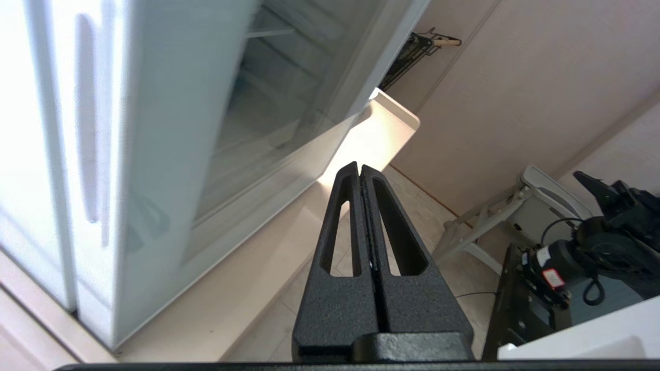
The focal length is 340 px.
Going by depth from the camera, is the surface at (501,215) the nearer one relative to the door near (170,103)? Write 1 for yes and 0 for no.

0

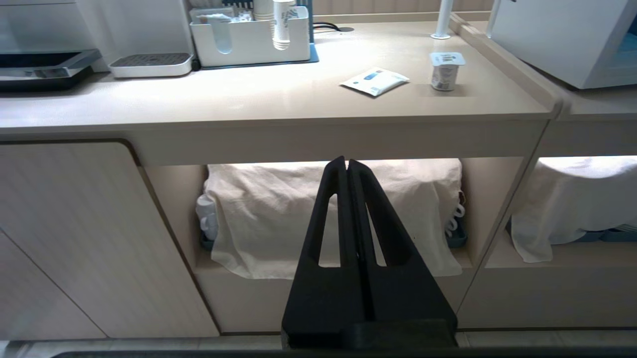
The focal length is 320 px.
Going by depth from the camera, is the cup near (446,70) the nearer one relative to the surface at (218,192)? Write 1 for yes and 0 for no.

1

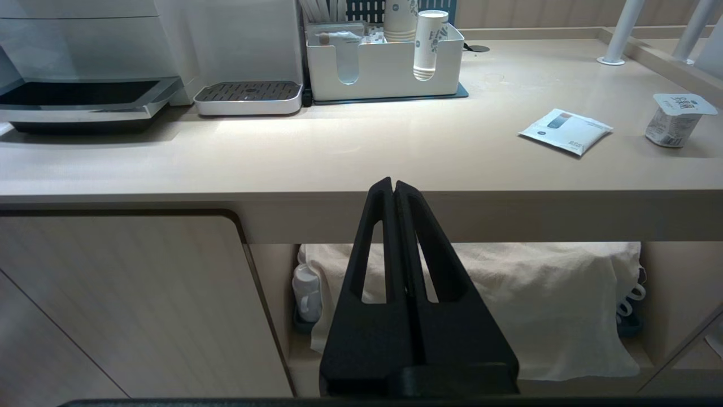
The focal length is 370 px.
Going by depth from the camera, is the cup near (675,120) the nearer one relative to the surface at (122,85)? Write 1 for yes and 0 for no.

1

